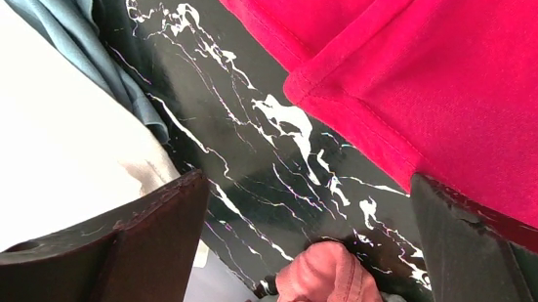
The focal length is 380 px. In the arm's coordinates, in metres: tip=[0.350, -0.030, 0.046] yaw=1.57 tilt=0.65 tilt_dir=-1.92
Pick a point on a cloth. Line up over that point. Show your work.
Cloth: pixel (51, 11)
Where the gripper would land: (354, 136)
Offset right in the picture ≈ -0.218 m
Offset up in the picture ≈ 0.016 m
Picture right, in the arm's axes = (cos(yaw), sin(yaw)) = (cos(1.57), sin(1.57)) = (0.001, 1.000)
Picture up, in the arm's axes = (-sin(yaw), cos(yaw)) = (-1.000, 0.001)
Move = offset right × picture right + offset up × picture up = -0.218 × (0.001, 1.000) + 0.016 × (-1.000, 0.001) = (-0.016, -0.218) m
Target = tip + move = (0.350, -0.030) + (-0.016, -0.218) = (0.334, -0.248) m
Distance to move = √((-0.016)² + (-0.218)²) = 0.219 m
Lined up to begin with (within 0.02 m)? 0.219 ≥ 0.02, so no
